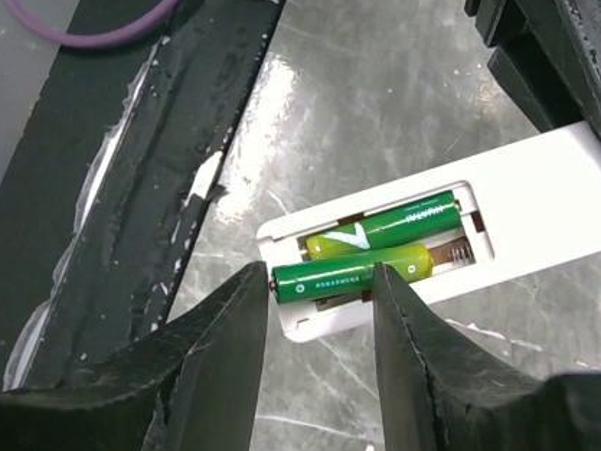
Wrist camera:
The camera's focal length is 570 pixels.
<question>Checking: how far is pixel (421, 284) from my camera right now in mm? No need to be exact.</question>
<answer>152 mm</answer>
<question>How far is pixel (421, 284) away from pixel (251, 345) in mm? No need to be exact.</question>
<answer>50 mm</answer>
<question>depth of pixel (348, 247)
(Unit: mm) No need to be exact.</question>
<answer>156 mm</answer>
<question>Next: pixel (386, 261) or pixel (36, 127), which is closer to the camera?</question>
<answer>pixel (386, 261)</answer>
